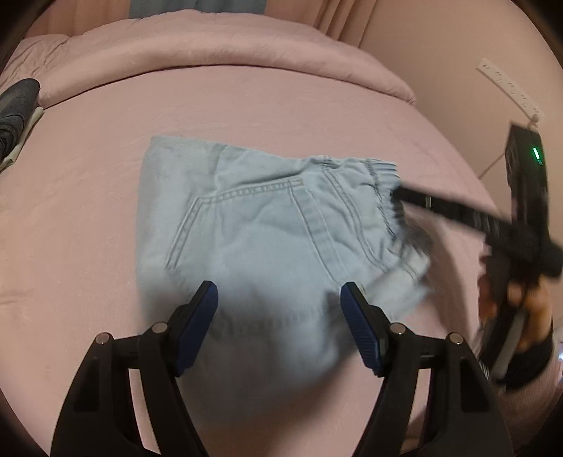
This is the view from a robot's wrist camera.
**Question:** Depth check: which is nearer the camera, the point at column 284, row 140 or the point at column 178, row 192?
**Answer:** the point at column 178, row 192

**Question:** Is the point at column 196, row 149 farther from the camera than the point at column 410, row 121? Yes or no?
**Answer:** no

**Question:** Find the distance between the point at column 274, row 407 and the camera. Give it in mm.
**Answer:** 107 millimeters

**Question:** how far is it the point at column 178, row 192 to the point at column 350, row 299
Give it in mm.
**Answer:** 147 millimeters

**Question:** please estimate depth for the point at column 330, row 105
Give it in mm.
**Answer:** 373 millimeters

**Question:** Find the depth of the point at column 350, row 299. Give it in mm.
**Answer:** 104 millimeters

**Question:** The point at column 410, row 121 to the point at column 330, row 105, how far? Give it in mm.
**Answer:** 303 millimeters

